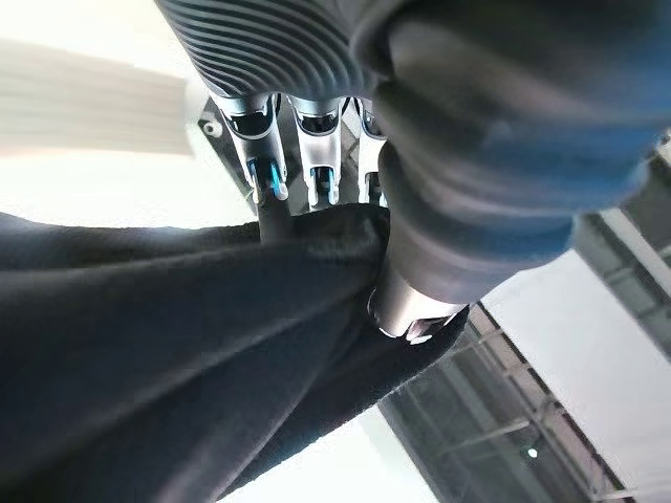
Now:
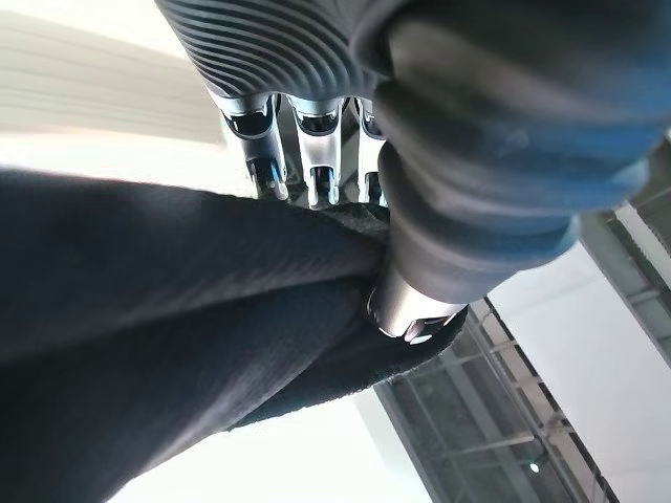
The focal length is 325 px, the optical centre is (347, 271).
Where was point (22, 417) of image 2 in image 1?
on the gripper
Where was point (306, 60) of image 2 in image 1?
on the gripper
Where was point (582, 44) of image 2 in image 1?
on the gripper
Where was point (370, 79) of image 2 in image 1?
on the gripper
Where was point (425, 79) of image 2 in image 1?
on the gripper
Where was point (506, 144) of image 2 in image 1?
on the gripper
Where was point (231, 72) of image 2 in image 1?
on the gripper
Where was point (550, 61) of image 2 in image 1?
on the gripper
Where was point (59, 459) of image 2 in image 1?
out of view
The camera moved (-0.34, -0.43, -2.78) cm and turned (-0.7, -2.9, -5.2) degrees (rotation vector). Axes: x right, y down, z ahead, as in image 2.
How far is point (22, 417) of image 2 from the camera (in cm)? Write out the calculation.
In image 1: it moves with the camera, so can't triangulate
Depth by eye: about 4.8 cm
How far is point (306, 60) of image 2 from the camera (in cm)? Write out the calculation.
In image 1: it moves with the camera, so can't triangulate
Depth by eye: about 7.3 cm
